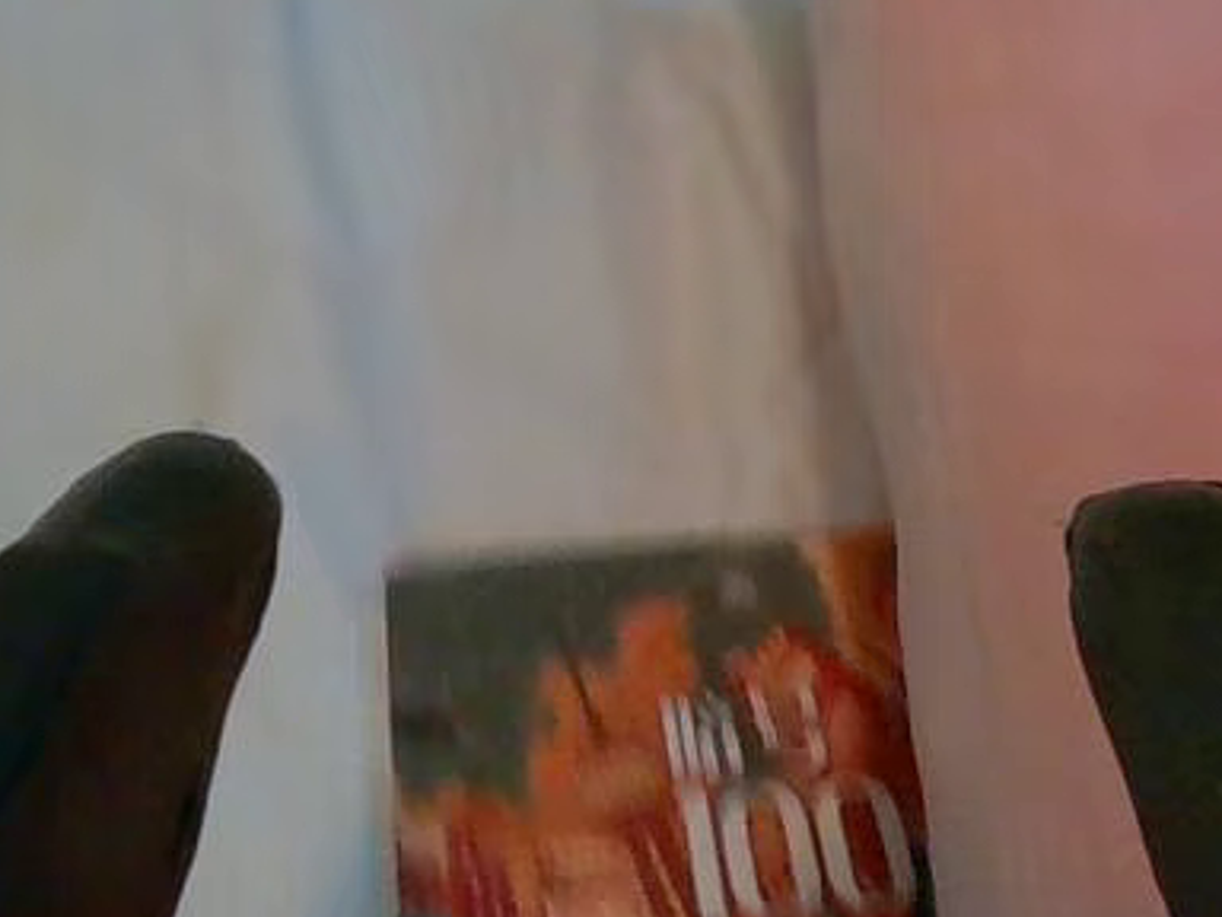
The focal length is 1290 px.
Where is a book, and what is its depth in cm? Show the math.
Position in the image: (650, 826)
Edges: (399, 849), (924, 826)
Apparent size = sqrt((924 - 399)^2 + (849 - 826)^2) = 526 px
True size: about 9.7 cm
Distance = focal length * true size / apparent size = 1290 * 9.7 / 526 = 23.8 cm
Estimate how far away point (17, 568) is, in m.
0.075
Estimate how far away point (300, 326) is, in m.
0.296
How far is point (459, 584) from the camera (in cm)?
26.1
